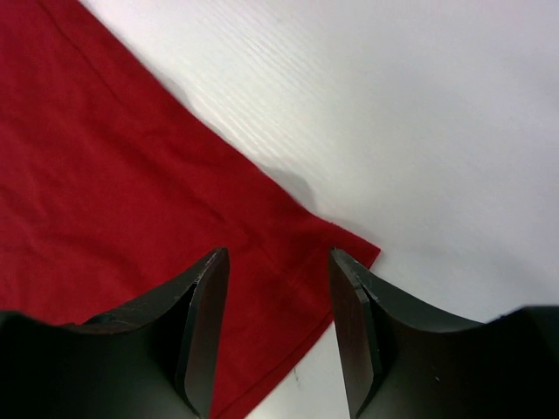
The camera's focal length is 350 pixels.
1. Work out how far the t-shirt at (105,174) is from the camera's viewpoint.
0.216 m
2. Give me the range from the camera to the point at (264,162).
0.186 m
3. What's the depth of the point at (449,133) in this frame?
0.159 m
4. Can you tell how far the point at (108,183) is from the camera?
0.216 m
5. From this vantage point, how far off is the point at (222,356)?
0.196 m
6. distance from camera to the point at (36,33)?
0.229 m
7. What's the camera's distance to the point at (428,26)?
0.160 m
